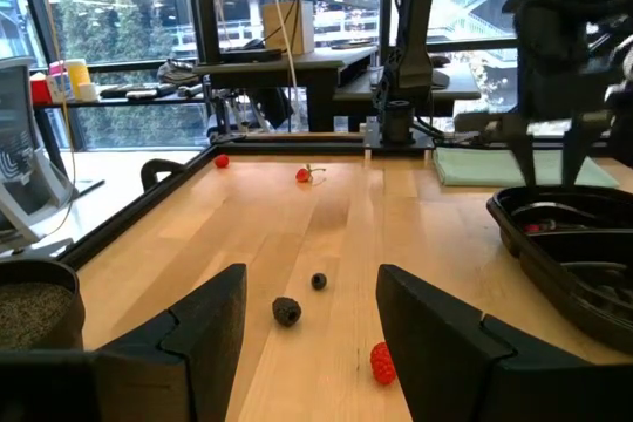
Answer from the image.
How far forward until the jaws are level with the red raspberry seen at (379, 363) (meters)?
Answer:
0.131m
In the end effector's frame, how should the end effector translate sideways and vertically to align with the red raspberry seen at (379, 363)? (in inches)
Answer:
2.5in right, 5.7in down
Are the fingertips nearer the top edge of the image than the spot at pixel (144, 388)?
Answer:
yes
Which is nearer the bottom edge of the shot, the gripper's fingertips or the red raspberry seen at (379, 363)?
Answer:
the red raspberry seen at (379, 363)
